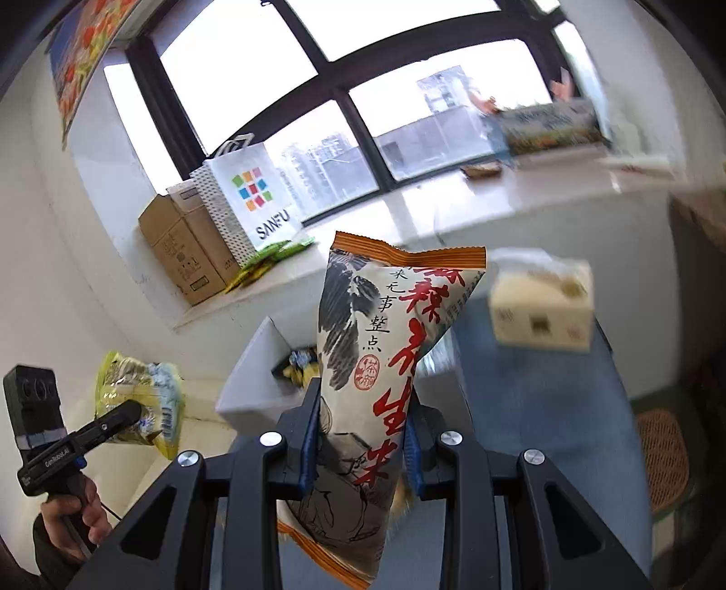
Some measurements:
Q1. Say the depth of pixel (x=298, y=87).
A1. 0.741 m

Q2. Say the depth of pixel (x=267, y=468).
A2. 0.066 m

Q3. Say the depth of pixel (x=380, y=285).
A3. 0.108 m

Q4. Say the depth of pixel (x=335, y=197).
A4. 1.024 m

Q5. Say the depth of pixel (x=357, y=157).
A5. 0.899 m

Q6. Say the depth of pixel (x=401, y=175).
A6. 0.905 m

